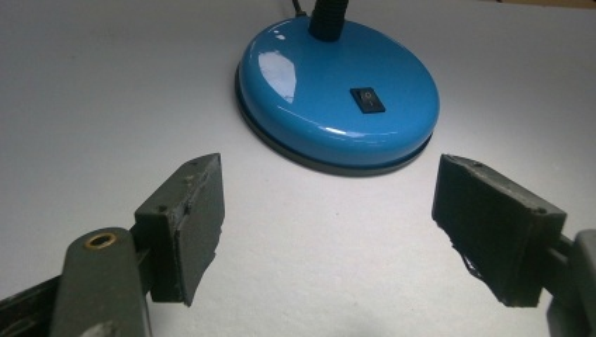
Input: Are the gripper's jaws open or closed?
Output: Open
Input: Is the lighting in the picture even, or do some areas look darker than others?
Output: Uneven, with darker areas
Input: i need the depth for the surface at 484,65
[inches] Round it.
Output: Roughly 11 inches.
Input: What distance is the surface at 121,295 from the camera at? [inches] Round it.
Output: 2 inches from the camera.
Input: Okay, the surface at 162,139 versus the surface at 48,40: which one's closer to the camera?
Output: The surface at 162,139 is nearer.
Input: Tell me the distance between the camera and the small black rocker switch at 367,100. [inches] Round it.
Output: 7 inches.
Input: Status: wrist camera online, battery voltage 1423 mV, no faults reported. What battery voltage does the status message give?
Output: The battery voltage is given as 1423 mV.
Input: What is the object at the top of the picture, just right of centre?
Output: The blue base of a lamp
